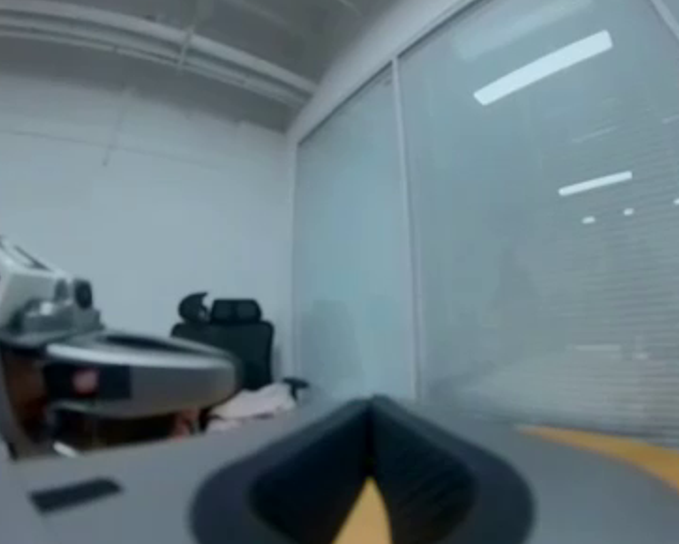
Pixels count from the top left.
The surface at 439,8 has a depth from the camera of 0.99 m.
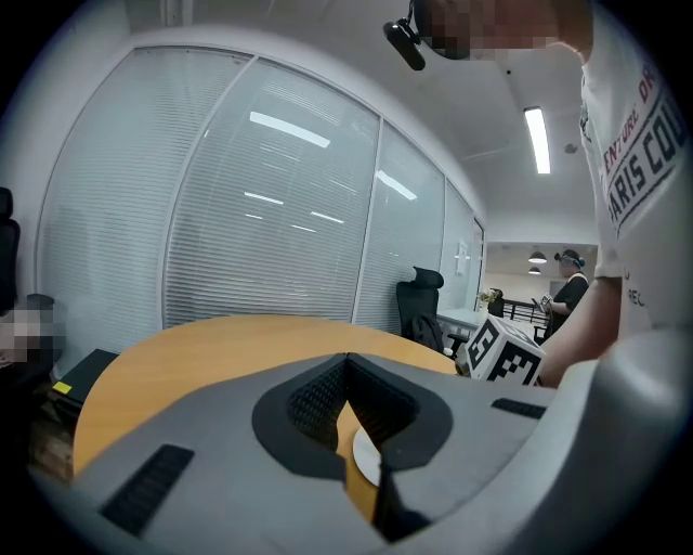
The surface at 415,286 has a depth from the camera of 1.19 m.
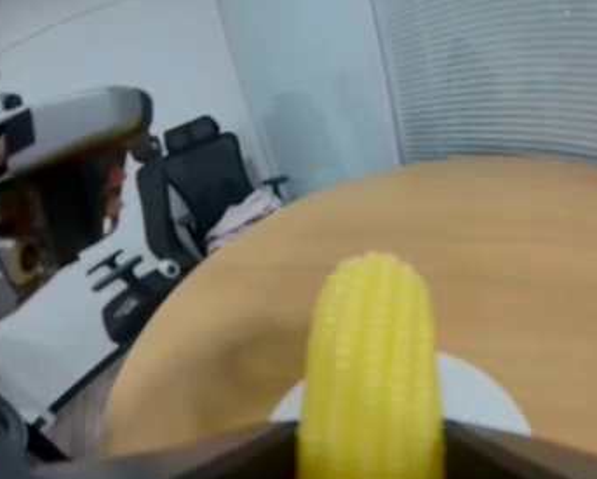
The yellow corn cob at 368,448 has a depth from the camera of 0.06 m.
